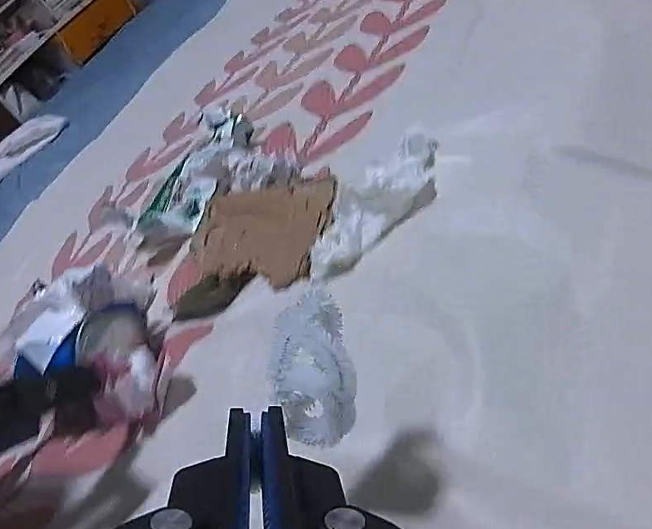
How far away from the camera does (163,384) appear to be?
0.259 meters

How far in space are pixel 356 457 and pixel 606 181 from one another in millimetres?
166

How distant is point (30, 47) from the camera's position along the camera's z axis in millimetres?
1747

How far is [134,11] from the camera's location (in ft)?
6.663

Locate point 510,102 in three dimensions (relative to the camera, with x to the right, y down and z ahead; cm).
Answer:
(11.3, -9.7, 28.5)

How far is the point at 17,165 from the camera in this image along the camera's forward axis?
1032 millimetres

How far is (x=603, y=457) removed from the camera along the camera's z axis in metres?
0.140

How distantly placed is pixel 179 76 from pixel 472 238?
66.9cm

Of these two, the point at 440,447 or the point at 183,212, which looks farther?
the point at 183,212

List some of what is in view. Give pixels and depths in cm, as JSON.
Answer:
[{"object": "blurred white tuft", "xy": [314, 368], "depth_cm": 13.0}, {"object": "can", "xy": [102, 343], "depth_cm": 25.1}]

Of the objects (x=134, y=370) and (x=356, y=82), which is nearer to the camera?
(x=134, y=370)

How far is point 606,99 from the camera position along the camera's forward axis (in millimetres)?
247

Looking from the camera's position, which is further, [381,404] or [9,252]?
[9,252]

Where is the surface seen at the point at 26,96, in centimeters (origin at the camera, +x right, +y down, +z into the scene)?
(-118.5, -70.8, 174.6)

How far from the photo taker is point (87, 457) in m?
0.238

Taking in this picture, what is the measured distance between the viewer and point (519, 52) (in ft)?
1.045

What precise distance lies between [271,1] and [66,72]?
1.502 meters

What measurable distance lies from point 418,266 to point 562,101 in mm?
137
